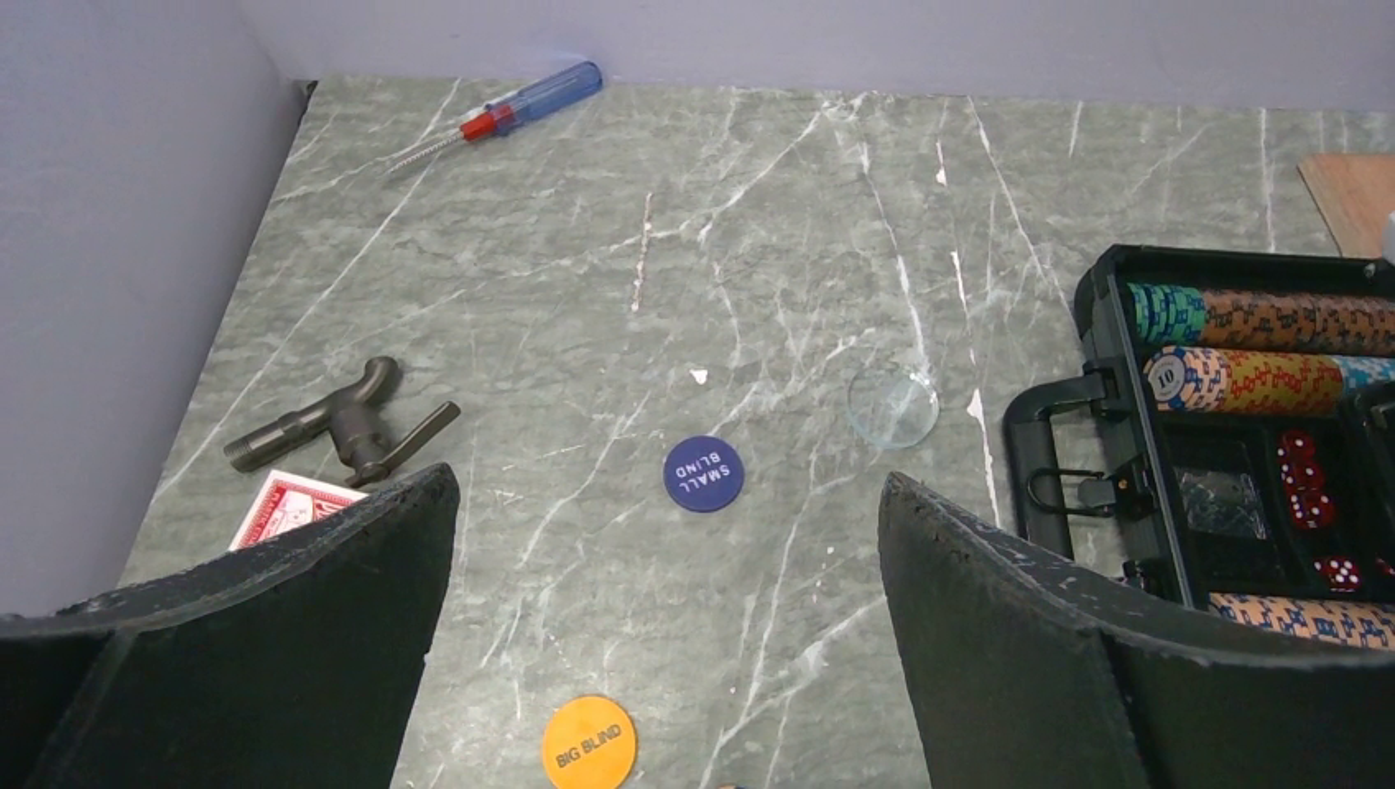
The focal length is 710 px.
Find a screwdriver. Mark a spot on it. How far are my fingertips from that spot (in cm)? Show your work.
Where the fingertips would meet: pixel (666, 482), depth ≈ 14.9 cm
Screwdriver: pixel (573, 83), depth ≈ 56.3 cm
Ahead = object depth - fingertip depth = 56.3 - 14.9 = 41.4 cm
Right of the fingertips ≈ -9.1 cm
Down from the fingertips ≈ -26.9 cm
Straight-line distance = √(ahead² + right² + down²) = √(41.4² + (-9.1)² + (-26.9)²) = 50.2 cm
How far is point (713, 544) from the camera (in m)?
0.411
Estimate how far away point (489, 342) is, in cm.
47.1
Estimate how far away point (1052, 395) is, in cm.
42.8
